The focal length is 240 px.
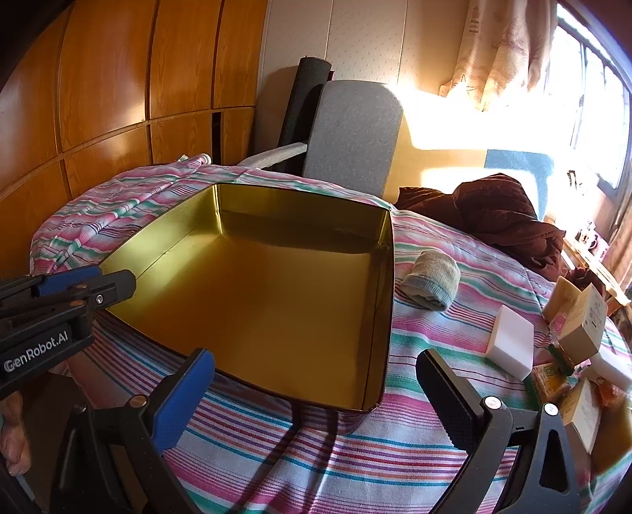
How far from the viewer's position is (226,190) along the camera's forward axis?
0.35m

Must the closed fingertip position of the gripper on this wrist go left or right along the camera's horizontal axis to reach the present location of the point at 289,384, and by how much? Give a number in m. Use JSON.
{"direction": "left", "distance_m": 0.020}

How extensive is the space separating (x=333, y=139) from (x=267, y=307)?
93.4cm

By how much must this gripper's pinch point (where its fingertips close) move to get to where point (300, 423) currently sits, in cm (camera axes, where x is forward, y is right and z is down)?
(1.1, -1.0, 5.9)

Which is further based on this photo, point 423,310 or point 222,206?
point 222,206

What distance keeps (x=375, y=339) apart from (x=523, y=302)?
30.8 cm

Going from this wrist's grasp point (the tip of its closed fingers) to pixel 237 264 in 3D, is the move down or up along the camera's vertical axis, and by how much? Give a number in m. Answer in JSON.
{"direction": "up", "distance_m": 0.053}

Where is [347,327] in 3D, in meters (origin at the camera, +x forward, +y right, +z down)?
(0.219, 0.030, 0.045)

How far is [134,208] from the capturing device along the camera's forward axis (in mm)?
380

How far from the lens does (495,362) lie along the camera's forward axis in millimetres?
193

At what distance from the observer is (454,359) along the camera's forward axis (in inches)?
7.81

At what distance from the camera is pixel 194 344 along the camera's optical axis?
0.630 ft

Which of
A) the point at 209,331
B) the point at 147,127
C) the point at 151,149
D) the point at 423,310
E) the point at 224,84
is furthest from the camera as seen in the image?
the point at 224,84

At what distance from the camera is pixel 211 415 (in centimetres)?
14.3

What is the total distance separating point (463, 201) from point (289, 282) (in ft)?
1.48

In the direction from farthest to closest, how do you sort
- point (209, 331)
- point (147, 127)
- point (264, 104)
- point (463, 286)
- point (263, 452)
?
point (264, 104), point (147, 127), point (463, 286), point (209, 331), point (263, 452)

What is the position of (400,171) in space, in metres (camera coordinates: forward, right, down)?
(0.875, 0.346, -0.430)

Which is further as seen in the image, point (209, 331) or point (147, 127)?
point (147, 127)

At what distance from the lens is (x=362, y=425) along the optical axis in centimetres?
14.8

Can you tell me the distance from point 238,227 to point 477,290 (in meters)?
0.36

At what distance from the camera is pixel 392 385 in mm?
174

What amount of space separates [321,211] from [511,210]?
0.39 m

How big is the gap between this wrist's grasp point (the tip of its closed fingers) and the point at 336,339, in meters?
0.08

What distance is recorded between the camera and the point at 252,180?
490mm

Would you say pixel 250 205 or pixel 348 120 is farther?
pixel 348 120

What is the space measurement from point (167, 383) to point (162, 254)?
0.825ft

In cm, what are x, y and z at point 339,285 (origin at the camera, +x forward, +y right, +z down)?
(26.0, 2.6, 0.8)
